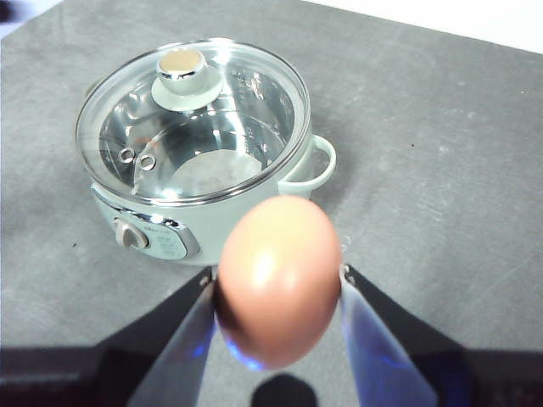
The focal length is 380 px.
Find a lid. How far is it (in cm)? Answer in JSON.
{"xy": [193, 123], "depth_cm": 50.1}
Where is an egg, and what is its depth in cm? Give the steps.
Position in the image: (277, 275)
Opposite edges: (273, 368), (282, 196)
Size in pixels = sqrt((282 - 273)**2 + (368 - 196)**2) = 172 px
Actual size ~ 5.4 cm
Distance = focal length * actual size / size in pixels = 380 * 5.4 / 172 = 11.9 cm
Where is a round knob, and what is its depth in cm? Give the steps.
Position in the image: (129, 236)
Opposite edges: (115, 227), (145, 246)
Size in pixels = sqrt((145 - 115)**2 + (246 - 227)**2) = 36 px
Actual size ~ 3.3 cm
Distance = focal length * actual size / size in pixels = 380 * 3.3 / 36 = 34.8 cm
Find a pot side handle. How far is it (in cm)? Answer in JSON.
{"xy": [287, 186], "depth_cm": 35.5}
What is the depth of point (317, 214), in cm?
12.7
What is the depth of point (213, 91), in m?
0.36
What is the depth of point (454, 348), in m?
0.08
